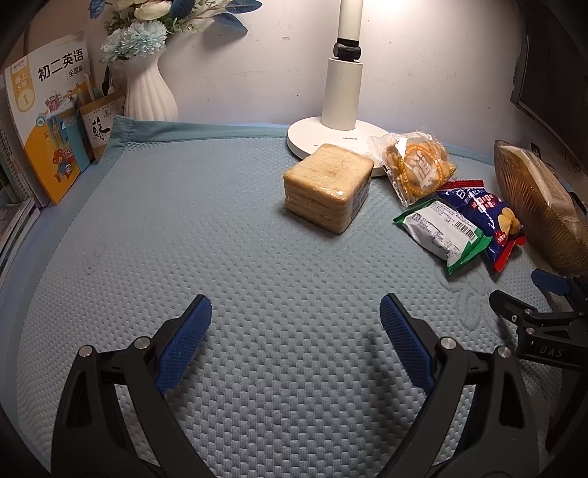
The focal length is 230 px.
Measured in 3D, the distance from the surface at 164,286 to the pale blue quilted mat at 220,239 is 5.7 cm.
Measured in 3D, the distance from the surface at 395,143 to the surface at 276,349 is 20.8 cm.
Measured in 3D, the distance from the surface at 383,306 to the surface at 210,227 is 14.2 cm.
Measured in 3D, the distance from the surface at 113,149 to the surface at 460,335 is 46.4 cm.
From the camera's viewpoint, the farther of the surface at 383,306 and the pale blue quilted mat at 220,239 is the pale blue quilted mat at 220,239.
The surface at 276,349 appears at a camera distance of 11.7 cm.
